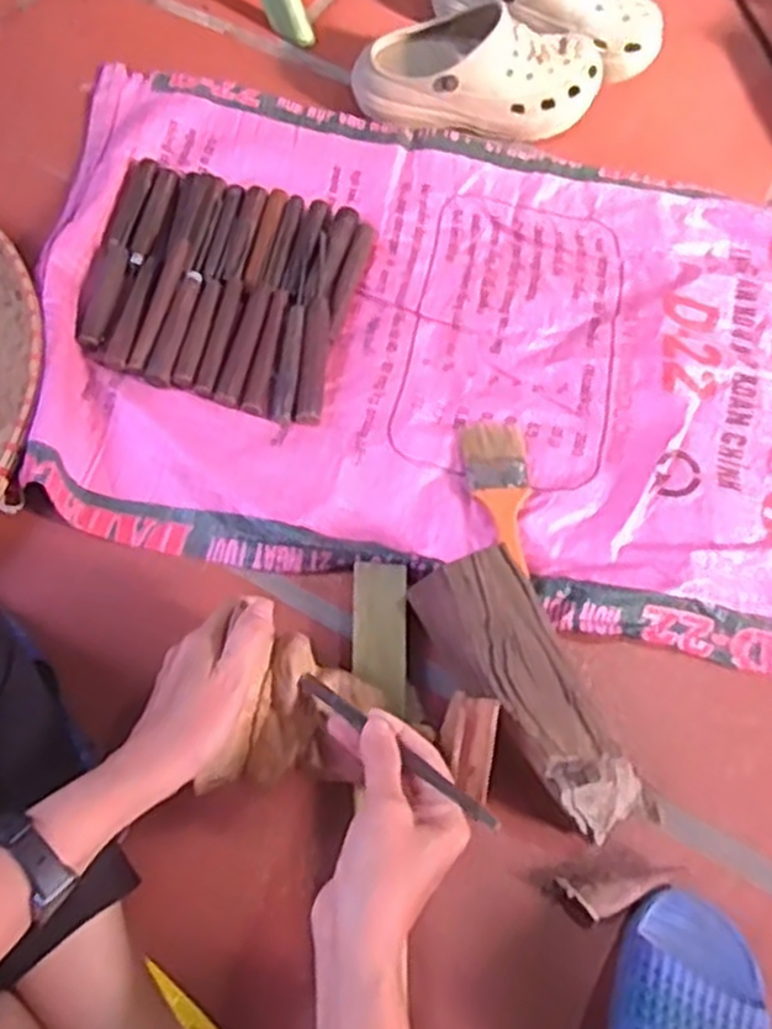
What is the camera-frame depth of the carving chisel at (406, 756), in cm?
51.8
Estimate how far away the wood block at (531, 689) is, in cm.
58.5
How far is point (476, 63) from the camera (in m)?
0.799
